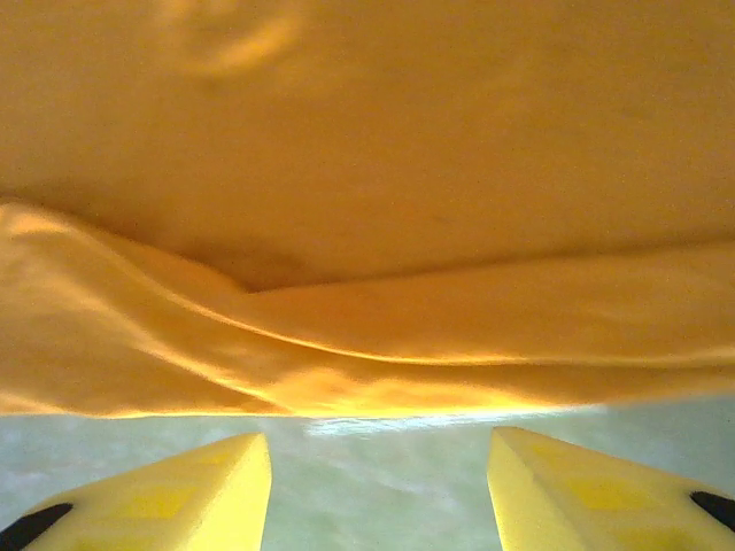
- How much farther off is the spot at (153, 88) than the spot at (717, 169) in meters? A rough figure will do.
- Roughly 0.05 meters.
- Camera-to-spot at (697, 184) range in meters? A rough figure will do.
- Roughly 0.16 meters.
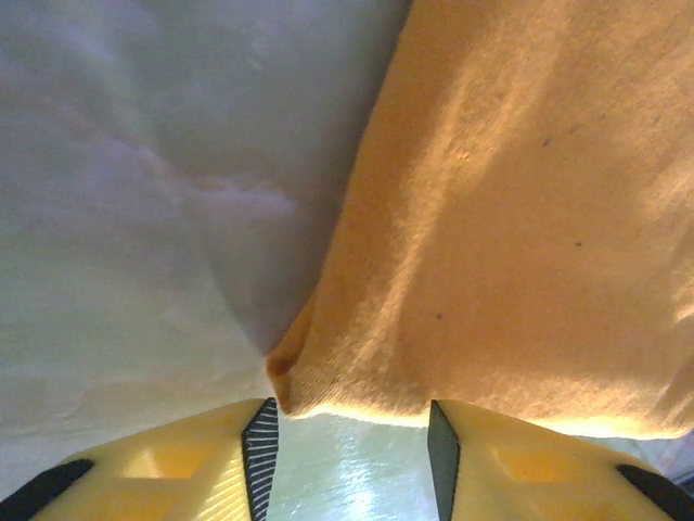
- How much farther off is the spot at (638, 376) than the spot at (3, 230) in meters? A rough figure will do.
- Roughly 0.08 meters.
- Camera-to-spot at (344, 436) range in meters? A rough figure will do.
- Roughly 0.12 meters.
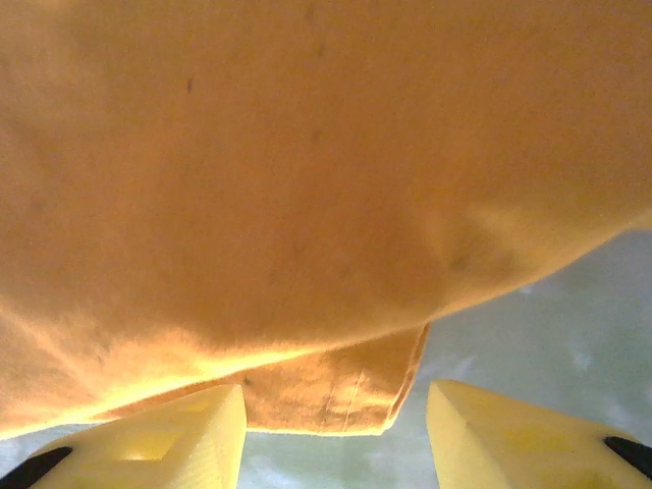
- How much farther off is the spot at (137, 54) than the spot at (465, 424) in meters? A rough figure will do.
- Roughly 0.03 meters.
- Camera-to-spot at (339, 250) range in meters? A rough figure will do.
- Roughly 0.10 meters.
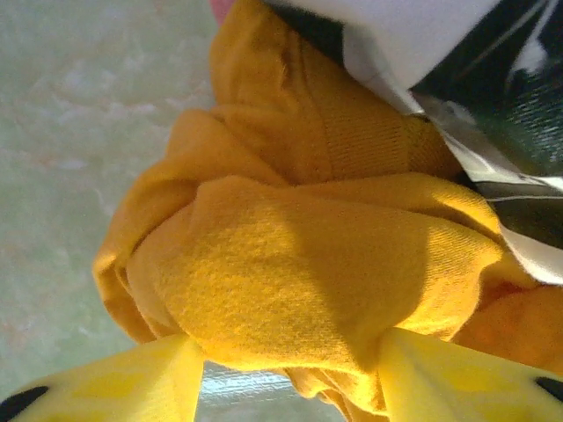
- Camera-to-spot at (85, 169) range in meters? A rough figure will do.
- Roughly 0.24 meters.
